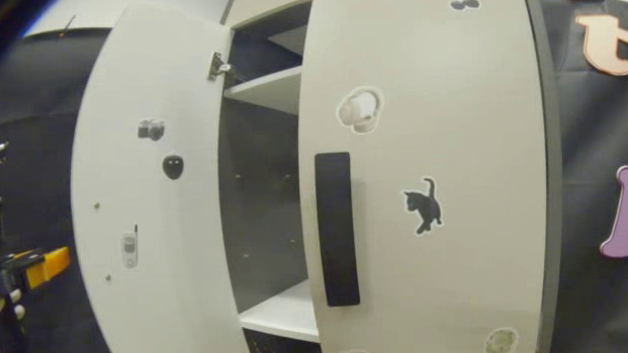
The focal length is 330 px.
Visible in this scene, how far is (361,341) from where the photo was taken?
0.257m

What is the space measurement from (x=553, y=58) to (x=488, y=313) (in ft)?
3.060

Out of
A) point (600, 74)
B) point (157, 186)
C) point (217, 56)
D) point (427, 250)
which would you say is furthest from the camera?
point (600, 74)

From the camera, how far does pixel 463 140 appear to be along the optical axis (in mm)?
265

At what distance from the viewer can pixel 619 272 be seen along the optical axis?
0.575 meters

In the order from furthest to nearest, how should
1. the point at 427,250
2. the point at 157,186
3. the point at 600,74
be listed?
the point at 600,74
the point at 157,186
the point at 427,250

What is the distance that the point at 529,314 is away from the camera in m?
0.236

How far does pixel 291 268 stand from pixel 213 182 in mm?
280

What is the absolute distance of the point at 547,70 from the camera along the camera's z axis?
27.6 centimetres

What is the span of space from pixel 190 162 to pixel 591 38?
1119mm

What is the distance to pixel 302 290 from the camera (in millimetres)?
628

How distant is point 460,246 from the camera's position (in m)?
0.254

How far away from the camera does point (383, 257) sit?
262mm

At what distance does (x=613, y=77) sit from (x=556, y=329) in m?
0.930

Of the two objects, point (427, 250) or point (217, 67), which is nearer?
point (427, 250)

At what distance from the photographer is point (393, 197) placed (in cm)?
26.6

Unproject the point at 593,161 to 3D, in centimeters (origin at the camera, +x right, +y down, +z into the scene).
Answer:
(75.1, -9.7, 66.0)

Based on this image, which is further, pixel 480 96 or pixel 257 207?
pixel 257 207

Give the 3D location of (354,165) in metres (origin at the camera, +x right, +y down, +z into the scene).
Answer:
(0.033, -0.010, 0.271)

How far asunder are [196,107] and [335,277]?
388mm

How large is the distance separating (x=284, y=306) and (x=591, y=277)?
0.844 metres

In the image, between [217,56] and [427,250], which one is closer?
[427,250]

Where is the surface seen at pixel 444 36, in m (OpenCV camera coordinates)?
(0.110, -0.164, 0.278)
